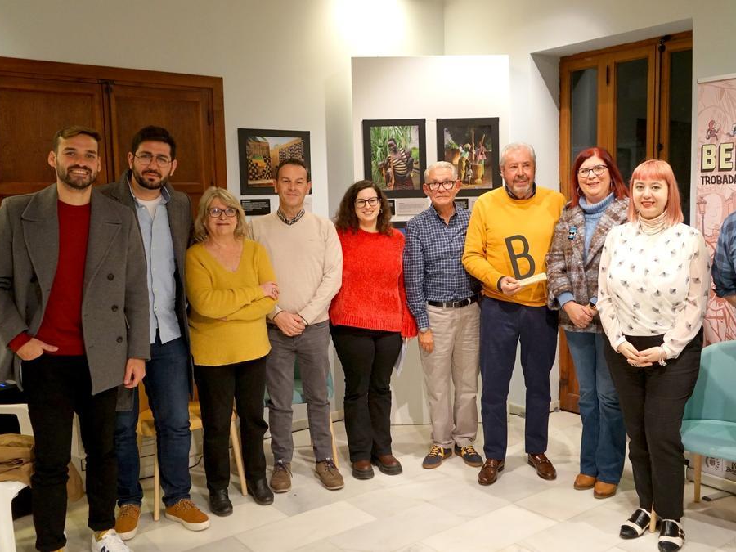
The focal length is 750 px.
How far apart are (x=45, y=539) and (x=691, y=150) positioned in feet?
12.0

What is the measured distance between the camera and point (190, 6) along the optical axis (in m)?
4.36

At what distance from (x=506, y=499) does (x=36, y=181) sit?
2824mm

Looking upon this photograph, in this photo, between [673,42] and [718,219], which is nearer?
[718,219]

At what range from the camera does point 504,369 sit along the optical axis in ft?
12.3

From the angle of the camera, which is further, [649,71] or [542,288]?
[649,71]

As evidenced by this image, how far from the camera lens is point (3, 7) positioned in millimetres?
3805

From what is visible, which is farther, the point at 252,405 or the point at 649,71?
the point at 649,71

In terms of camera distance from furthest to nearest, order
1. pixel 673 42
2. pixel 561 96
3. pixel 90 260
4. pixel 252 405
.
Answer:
pixel 561 96
pixel 673 42
pixel 252 405
pixel 90 260

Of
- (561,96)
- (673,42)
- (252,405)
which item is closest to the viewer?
(252,405)

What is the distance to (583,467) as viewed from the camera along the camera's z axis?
3654mm

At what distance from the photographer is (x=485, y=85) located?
478 centimetres

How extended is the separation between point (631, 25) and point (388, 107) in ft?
5.04

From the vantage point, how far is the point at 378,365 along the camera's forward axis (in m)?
3.89

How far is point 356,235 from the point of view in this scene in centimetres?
382

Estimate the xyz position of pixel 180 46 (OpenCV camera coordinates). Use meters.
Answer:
(-1.06, -1.31, 4.35)

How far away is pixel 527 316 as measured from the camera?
11.9ft

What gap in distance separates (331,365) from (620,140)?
2.37 meters

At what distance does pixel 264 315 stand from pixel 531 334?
4.23 feet

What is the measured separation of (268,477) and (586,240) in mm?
2035

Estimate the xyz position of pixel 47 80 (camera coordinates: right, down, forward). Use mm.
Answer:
(-1624, -994, 3931)

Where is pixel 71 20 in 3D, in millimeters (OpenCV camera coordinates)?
(-1532, -1323, 4000)

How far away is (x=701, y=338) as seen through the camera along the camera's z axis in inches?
114
